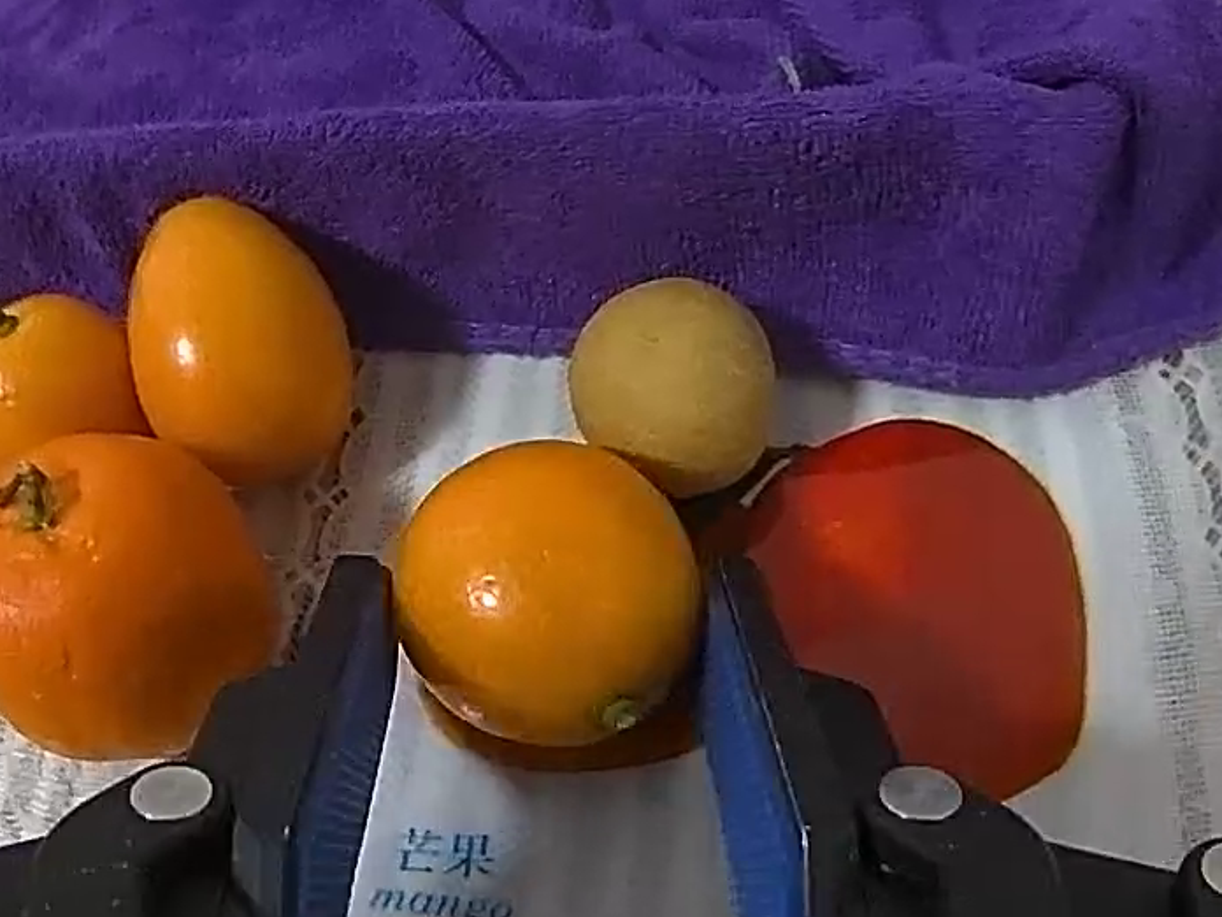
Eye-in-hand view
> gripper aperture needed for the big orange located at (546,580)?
1.2 inches
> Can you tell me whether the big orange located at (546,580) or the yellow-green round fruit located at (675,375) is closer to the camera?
the big orange
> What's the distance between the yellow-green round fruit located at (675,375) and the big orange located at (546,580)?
1.3 inches
